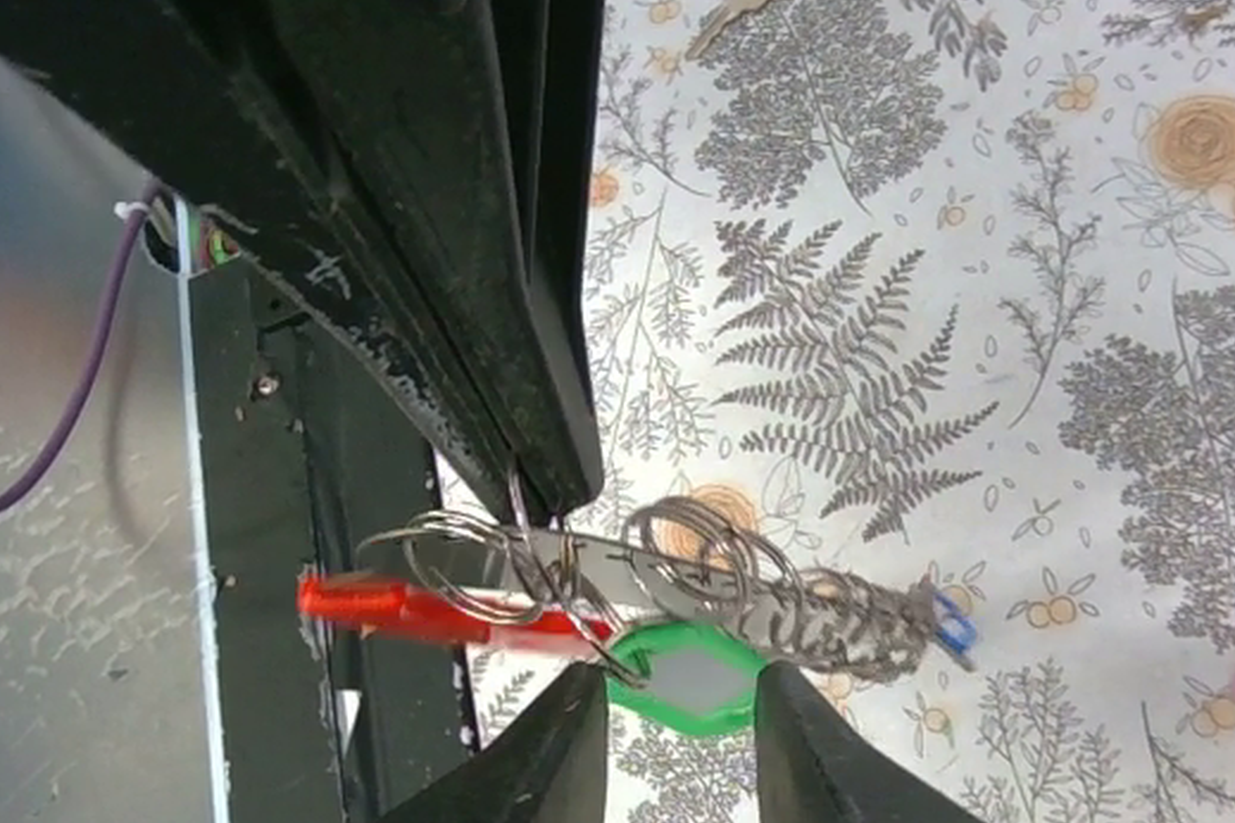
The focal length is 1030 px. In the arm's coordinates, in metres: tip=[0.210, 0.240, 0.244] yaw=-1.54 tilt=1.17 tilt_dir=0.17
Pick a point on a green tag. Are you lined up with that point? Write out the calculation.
Green tag: at (700, 669)
Spot straight below the gripper: (721, 701)
Gap right in the image ≈ -0.003 m
Gap up in the image ≈ 0.005 m
Image right, in the arm's axes = (cos(yaw), sin(yaw)) = (cos(-1.54), sin(-1.54)) = (0.031, -1.000)
Image up, in the arm's axes = (-sin(yaw), cos(yaw)) = (1.000, 0.031)
Move = gap right × image right + gap up × image up = -0.003 × (0.031, -1.000) + 0.005 × (1.000, 0.031) = (0.005, 0.003) m
New position = tip + move = (0.210, 0.240) + (0.005, 0.003) = (0.215, 0.243) m
Length of the move = √(0.005² + 0.003²) = 0.006 m
Lined up (within 0.02 m)? 0.006 < 0.02, so yes
